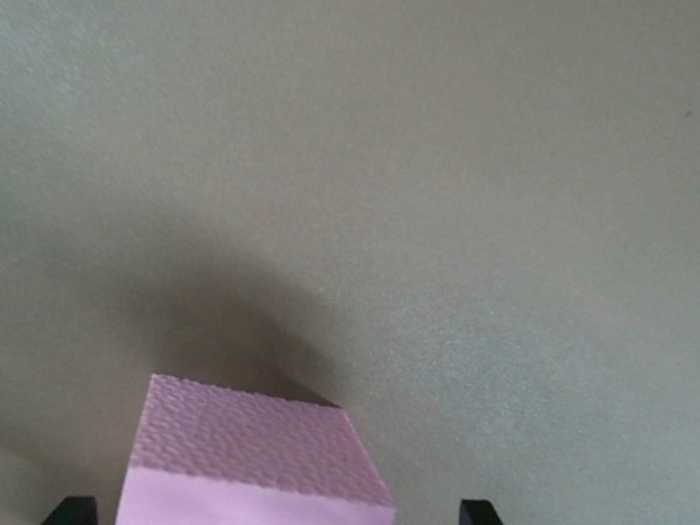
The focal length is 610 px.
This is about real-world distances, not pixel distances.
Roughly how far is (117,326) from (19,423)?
0.041 metres

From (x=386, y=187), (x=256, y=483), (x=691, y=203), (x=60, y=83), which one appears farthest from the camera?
(x=691, y=203)

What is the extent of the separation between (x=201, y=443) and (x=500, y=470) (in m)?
0.113

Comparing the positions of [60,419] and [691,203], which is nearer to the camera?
[60,419]

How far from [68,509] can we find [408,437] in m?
0.107

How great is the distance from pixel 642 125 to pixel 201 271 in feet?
0.477

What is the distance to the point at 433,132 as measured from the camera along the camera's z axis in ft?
0.614

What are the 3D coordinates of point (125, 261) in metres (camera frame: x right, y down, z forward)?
(-0.064, 0.000, 0.173)

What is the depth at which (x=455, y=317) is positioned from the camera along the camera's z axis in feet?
0.646

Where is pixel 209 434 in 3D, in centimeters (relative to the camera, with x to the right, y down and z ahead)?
(-3.5, 4.2, 14.7)

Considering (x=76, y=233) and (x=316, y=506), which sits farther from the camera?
(x=76, y=233)

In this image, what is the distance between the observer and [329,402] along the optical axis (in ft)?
0.630

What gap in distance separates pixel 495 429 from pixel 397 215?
0.080 meters

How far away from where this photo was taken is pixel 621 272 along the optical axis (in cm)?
20.8

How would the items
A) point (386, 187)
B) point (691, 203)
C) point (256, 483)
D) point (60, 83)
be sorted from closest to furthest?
point (256, 483), point (60, 83), point (386, 187), point (691, 203)

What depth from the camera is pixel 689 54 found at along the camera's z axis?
20.2 centimetres

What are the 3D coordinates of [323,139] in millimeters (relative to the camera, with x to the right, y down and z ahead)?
(-8, -35, 180)

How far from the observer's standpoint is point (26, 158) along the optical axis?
0.164 meters

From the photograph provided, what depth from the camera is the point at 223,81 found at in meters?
0.172

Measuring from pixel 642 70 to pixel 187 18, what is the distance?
13.9 centimetres

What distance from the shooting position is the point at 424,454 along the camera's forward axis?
0.201 metres

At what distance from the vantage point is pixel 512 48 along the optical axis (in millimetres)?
189

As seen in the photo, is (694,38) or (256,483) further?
(694,38)
